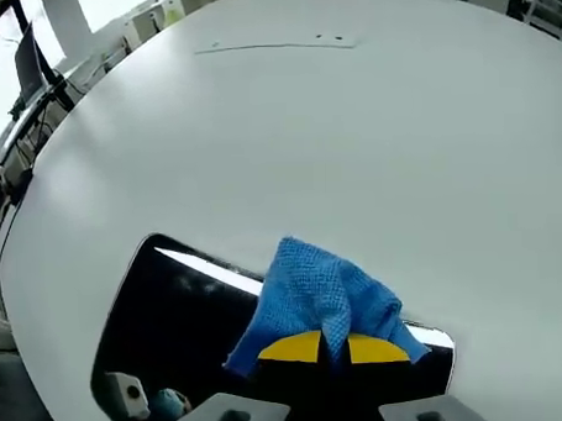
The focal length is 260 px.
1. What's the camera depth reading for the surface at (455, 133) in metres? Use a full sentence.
Seen from the camera, the surface at (455, 133) lies at a depth of 0.186 m.
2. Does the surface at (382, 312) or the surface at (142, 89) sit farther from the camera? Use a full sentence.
Checking the surface at (382, 312) against the surface at (142, 89), the farther from the camera turns out to be the surface at (142, 89).
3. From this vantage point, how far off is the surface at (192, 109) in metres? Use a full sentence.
The camera sees the surface at (192, 109) at a depth of 0.292 m.
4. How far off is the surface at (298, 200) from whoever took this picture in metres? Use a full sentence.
In camera coordinates, the surface at (298, 200) has a depth of 0.184 m.
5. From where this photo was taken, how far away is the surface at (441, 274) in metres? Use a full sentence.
From the lens, the surface at (441, 274) is about 0.132 m away.
